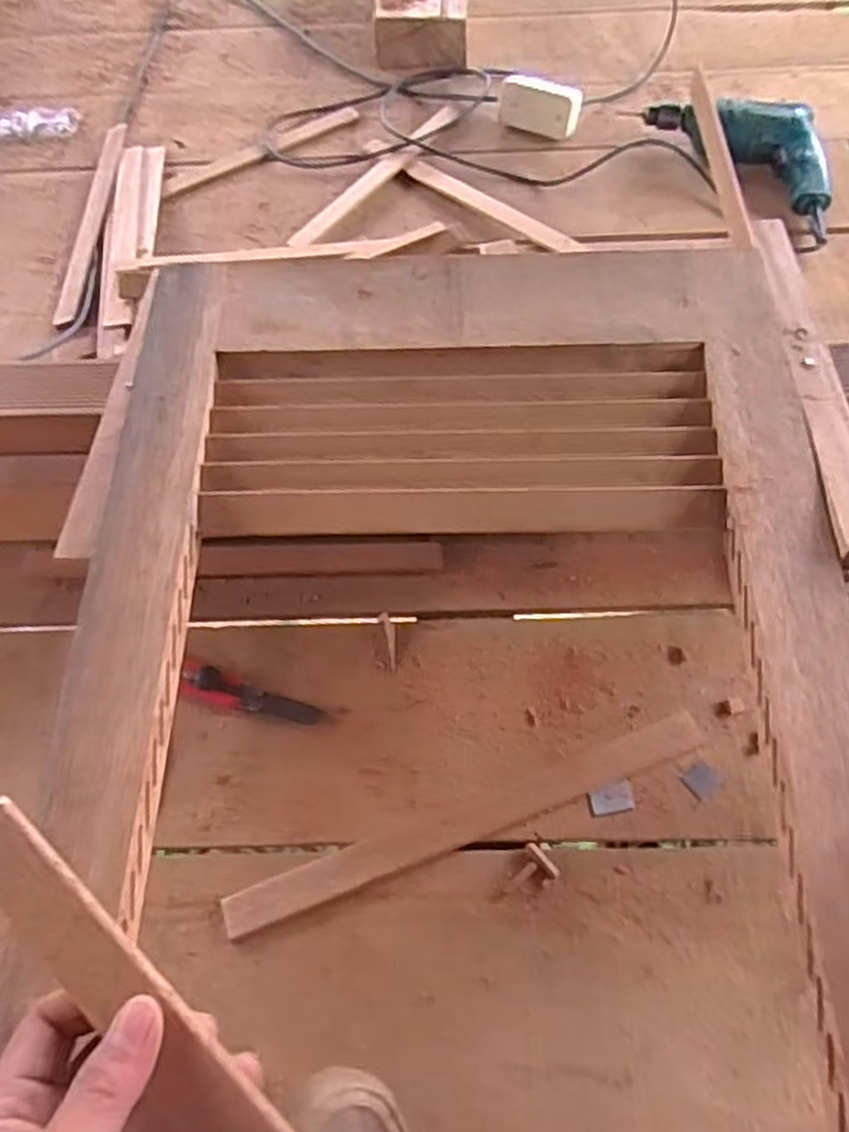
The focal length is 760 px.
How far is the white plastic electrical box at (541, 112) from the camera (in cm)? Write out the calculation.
Endpoints: (499, 97), (579, 118)
Physical size ≈ 11.4 cm
Size in pixels = √((579 - 499)² + (118 - 97)²) = 83 px
Distance from the camera = focal length · physical size / size in pixels = 760 · 11.4 / 83 = 104.4 cm
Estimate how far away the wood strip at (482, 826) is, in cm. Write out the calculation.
Endpoints: (223, 922), (697, 728)
Physical size ≈ 39.9 cm
Size in pixels = √((697 - 223)² + (922 - 728)²) = 512 px
Distance from the camera = focal length · physical size / size in pixels = 760 · 39.9 / 512 = 59.2 cm
